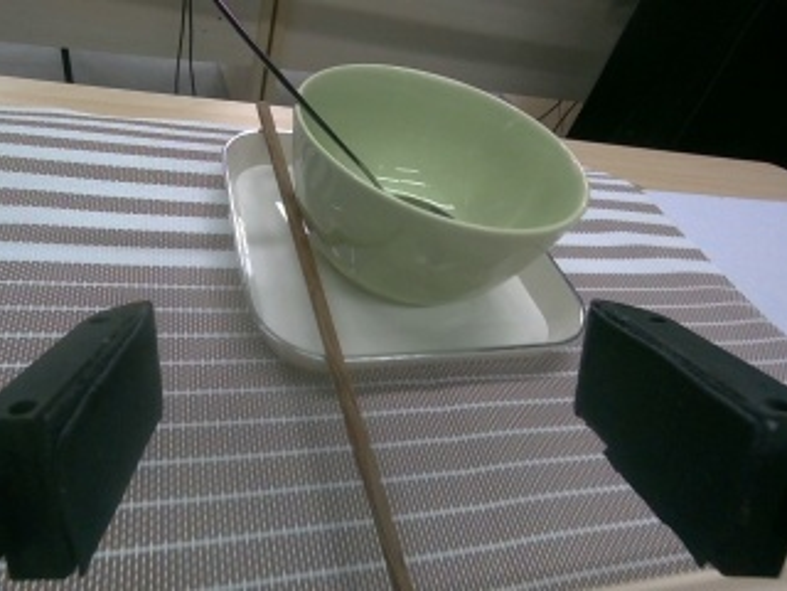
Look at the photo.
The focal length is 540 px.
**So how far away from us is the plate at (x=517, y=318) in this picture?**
The depth is 244 mm.

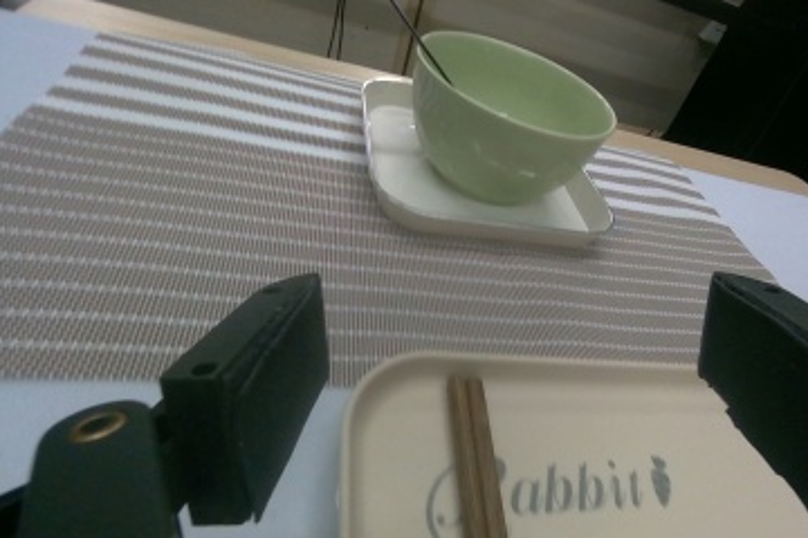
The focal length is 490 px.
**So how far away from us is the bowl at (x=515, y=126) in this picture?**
The depth is 232 mm.

